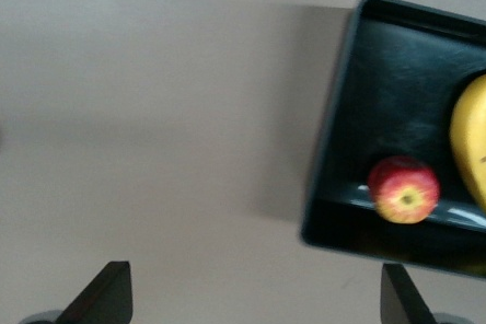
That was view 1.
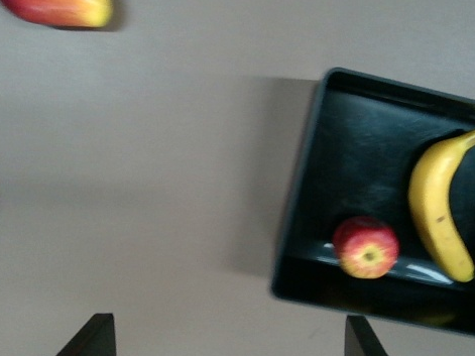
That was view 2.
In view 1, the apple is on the right.
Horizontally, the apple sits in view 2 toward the right.
